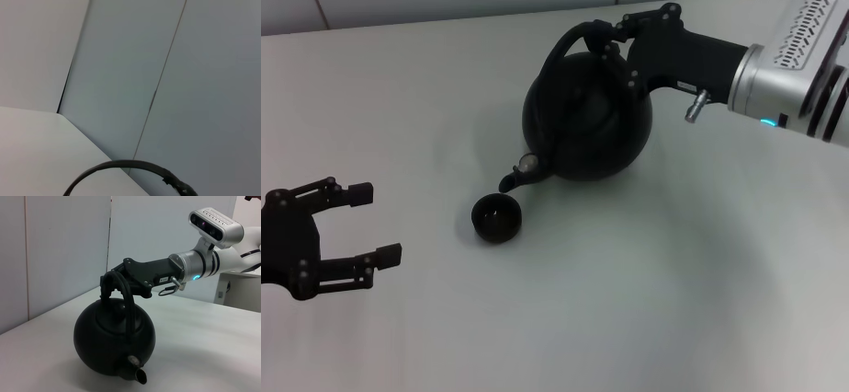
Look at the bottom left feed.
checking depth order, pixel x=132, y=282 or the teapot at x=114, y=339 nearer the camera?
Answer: The teapot at x=114, y=339
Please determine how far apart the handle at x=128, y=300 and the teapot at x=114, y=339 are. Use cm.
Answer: Roughly 5.8 centimetres
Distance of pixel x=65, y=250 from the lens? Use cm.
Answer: Roughly 66.8 centimetres
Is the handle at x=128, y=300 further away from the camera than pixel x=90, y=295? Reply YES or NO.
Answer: NO
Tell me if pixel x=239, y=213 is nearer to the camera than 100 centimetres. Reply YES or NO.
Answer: NO
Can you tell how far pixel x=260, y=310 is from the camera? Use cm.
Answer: Roughly 184.2 centimetres
